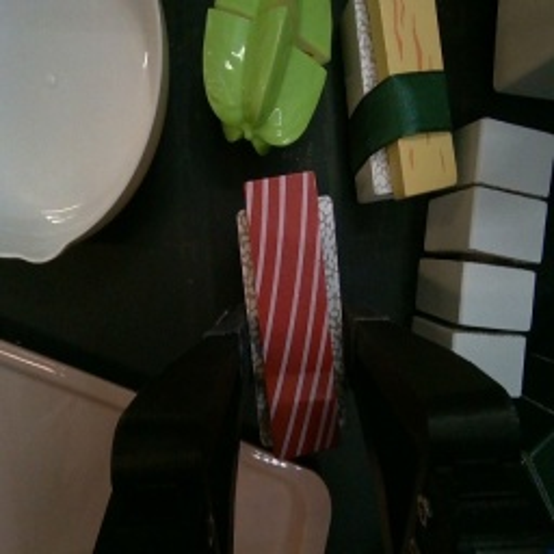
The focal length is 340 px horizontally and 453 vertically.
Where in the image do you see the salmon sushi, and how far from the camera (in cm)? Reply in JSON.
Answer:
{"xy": [288, 306], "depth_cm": 11.6}

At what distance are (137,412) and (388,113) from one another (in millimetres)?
135

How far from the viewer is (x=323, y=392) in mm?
117

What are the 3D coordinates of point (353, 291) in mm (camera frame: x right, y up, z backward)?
(40, -6, -181)

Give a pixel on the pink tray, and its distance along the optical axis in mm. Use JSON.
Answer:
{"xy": [66, 466], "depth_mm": 162}

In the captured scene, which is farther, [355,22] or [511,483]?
[355,22]

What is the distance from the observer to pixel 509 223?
0.151 m

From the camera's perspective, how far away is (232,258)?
0.173 metres

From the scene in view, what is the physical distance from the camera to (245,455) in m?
0.162

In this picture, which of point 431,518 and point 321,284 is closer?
point 431,518

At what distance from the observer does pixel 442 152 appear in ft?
0.495

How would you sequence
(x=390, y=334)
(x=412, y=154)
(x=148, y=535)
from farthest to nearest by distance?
(x=412, y=154) → (x=390, y=334) → (x=148, y=535)

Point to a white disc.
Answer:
(66, 111)

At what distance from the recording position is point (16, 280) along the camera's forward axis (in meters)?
0.158

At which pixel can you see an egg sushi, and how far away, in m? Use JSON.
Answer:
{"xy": [405, 98], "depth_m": 0.148}

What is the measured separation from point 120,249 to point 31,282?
42mm

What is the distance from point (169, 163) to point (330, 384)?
112 mm

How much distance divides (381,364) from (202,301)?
0.333 feet

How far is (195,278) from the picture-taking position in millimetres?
170

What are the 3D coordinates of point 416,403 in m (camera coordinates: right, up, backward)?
(0.031, -0.022, -0.077)

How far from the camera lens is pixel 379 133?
15.4 centimetres
